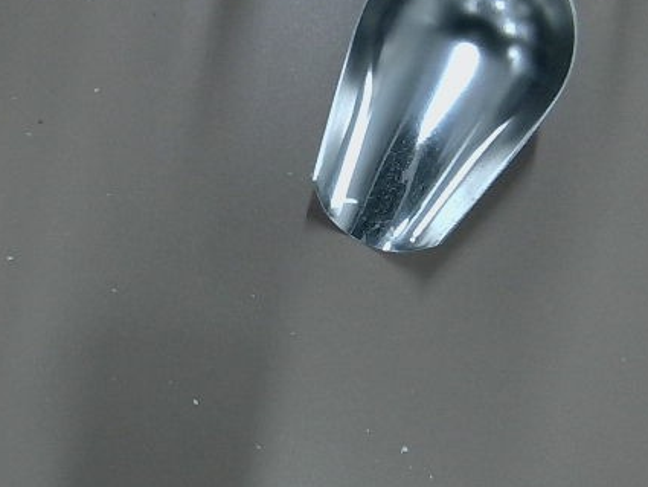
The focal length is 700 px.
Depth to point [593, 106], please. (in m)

around 0.361 m

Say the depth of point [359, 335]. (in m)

around 0.347 m

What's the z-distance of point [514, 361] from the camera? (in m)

around 0.346 m

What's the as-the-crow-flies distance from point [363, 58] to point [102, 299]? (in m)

around 0.173 m

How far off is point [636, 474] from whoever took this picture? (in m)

around 0.342 m

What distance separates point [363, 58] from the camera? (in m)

around 0.329 m

